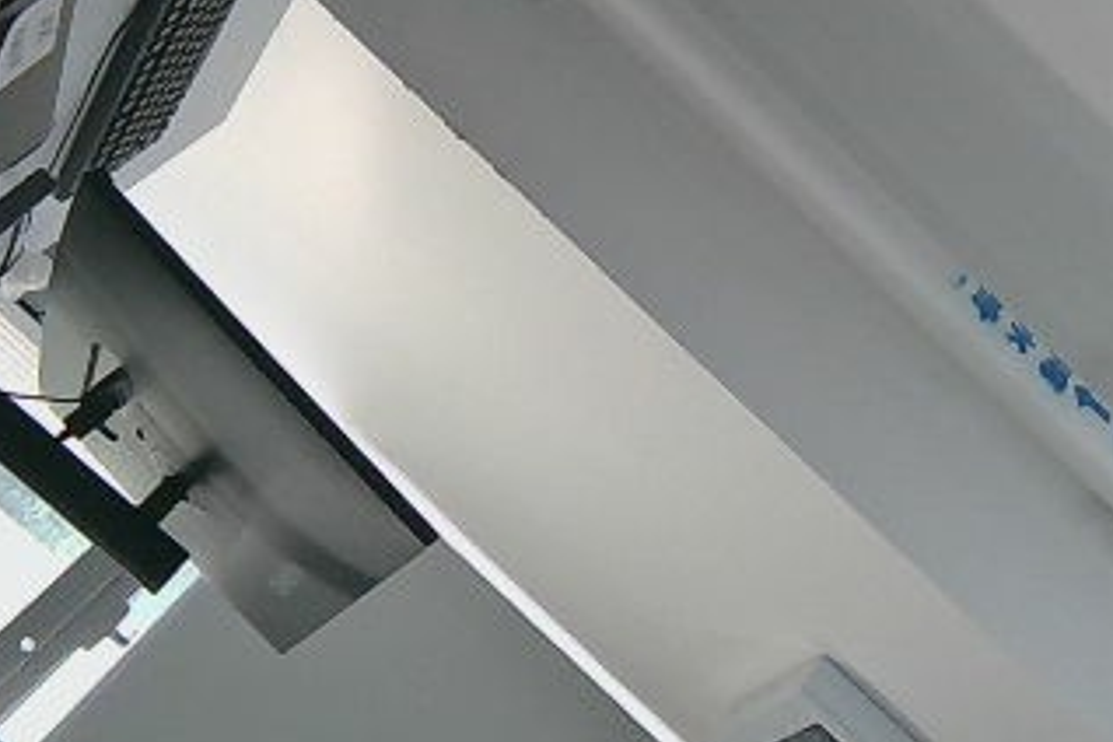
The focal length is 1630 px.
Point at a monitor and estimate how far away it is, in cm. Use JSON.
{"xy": [292, 523], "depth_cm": 113.9}
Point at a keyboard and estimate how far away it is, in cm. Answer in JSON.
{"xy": [152, 61], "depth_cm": 134.6}
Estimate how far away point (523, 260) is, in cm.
248.1
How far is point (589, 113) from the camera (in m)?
2.513
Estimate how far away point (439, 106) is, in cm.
239.8
